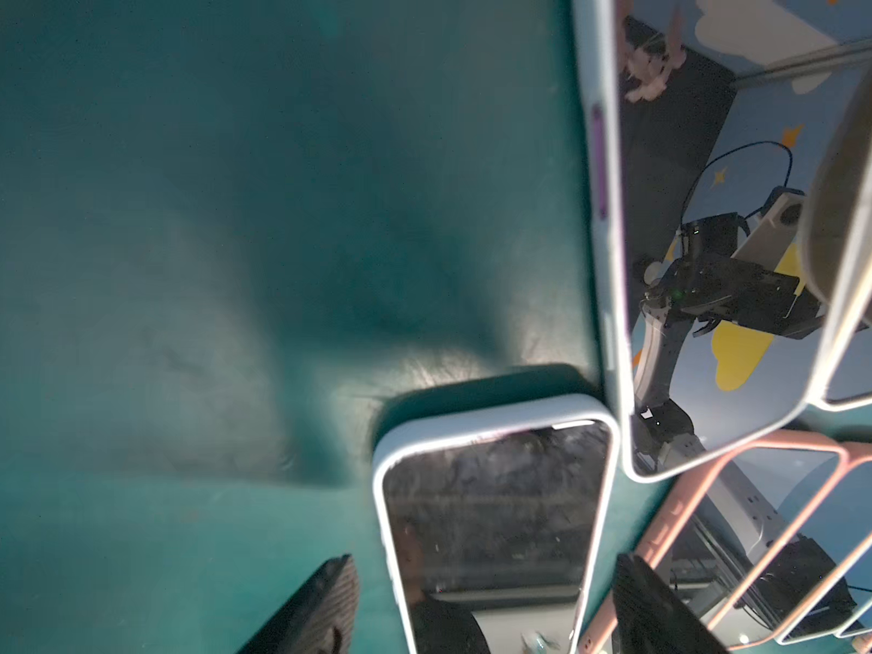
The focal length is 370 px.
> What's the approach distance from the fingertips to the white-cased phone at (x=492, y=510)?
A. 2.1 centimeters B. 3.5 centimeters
A
